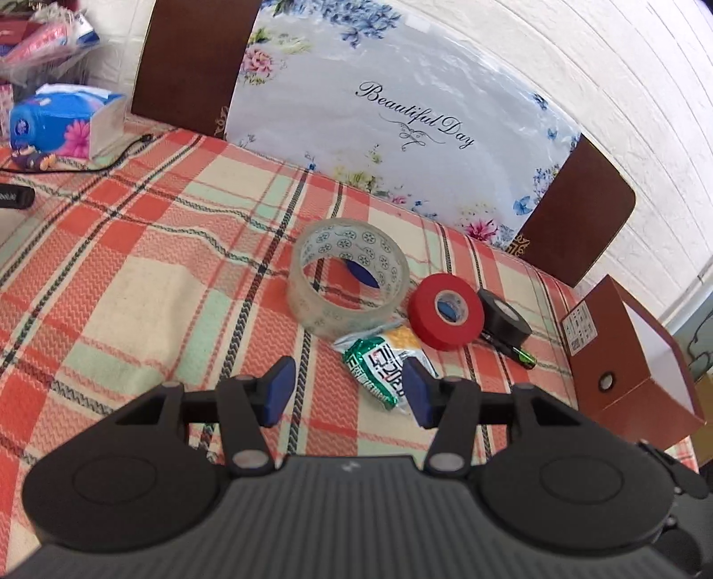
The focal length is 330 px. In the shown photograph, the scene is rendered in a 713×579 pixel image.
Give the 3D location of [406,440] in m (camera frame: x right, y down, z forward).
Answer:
(0.040, 0.103, 0.204)

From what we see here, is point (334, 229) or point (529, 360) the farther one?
point (529, 360)

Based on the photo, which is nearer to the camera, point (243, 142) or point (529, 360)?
point (529, 360)

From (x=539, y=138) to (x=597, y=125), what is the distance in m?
0.13

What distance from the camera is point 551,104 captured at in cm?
35.4

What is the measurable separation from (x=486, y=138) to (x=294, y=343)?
0.36 m

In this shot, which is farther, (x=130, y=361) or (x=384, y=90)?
(x=384, y=90)

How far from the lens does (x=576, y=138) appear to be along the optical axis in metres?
0.37

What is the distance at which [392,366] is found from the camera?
21.4cm

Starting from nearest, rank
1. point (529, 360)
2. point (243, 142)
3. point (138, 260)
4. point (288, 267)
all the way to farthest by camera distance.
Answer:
point (138, 260), point (288, 267), point (529, 360), point (243, 142)

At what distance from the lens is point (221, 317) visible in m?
0.22

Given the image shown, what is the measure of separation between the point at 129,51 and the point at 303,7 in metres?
0.27

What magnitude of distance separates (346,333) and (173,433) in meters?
0.17

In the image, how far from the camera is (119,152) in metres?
0.28

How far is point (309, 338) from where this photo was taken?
0.775 feet

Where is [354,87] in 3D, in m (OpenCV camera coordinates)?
(0.010, -0.244, 0.355)

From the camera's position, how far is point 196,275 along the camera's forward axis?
226mm

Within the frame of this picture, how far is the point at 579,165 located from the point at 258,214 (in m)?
0.47

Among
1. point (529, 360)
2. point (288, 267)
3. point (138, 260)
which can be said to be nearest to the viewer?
point (138, 260)

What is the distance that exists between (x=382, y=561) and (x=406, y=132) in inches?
17.04

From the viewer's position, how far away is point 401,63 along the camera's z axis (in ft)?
1.09

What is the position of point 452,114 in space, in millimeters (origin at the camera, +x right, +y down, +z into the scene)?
(136, -221, 370)

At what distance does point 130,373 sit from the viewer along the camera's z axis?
15.8cm
